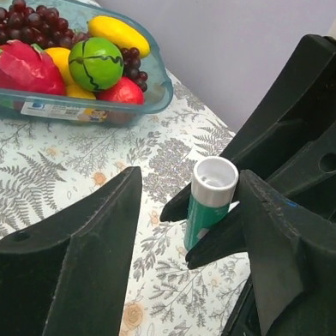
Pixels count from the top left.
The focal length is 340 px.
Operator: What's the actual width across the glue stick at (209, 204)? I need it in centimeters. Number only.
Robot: 2
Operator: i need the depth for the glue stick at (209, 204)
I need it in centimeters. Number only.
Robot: 15
